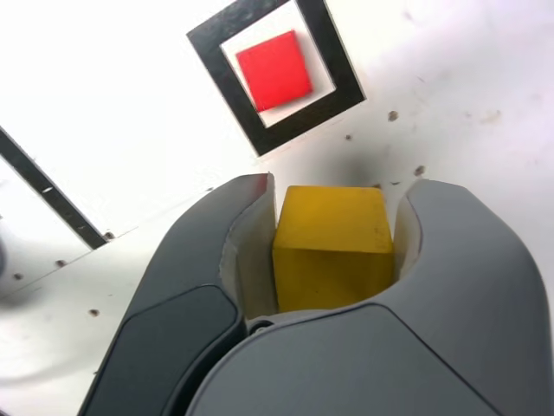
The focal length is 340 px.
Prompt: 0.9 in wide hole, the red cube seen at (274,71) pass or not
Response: No

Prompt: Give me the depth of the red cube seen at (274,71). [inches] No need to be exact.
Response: 9

